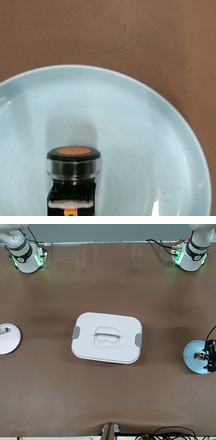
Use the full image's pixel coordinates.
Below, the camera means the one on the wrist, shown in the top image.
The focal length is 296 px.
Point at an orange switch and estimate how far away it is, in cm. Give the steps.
Pixel: (72, 198)
Endpoints: (47, 201), (95, 201)
Size in the image = 95 - 47 = 48 px
Physical size: about 2.9 cm
Depth = focal length * physical size / size in the image = 296 * 2.9 / 48 = 17.9 cm
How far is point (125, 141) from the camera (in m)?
0.210
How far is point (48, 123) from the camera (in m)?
0.207
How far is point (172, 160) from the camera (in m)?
0.211
